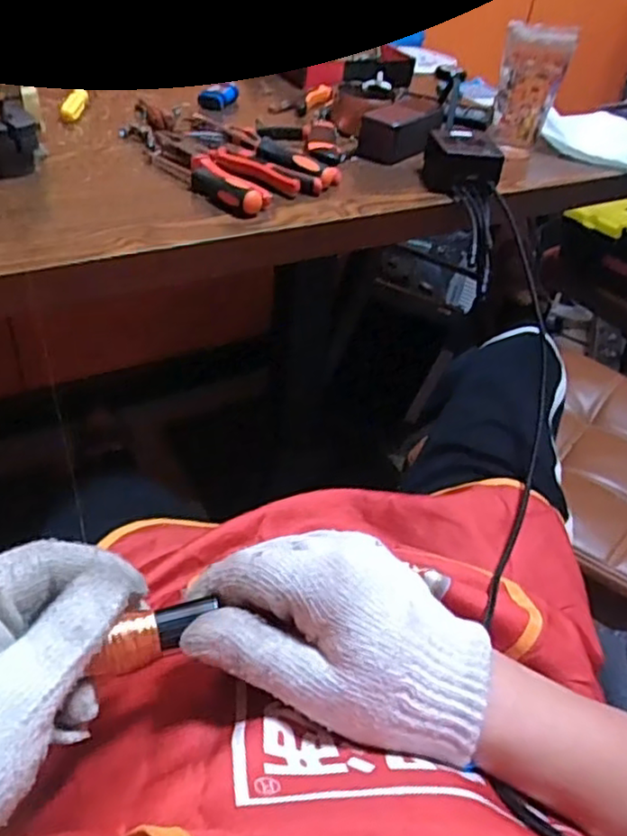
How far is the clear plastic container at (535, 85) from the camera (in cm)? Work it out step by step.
Opposite edges: (544, 24), (523, 150)
Actual span ≈ 16.2 cm
Span in the image = √((544 - 523)² + (150 - 24)²) = 128 px
Focal length ≈ 660 px
Depth = focal length · actual span / span in the image = 660 · 16.2 / 128 = 83.5 cm
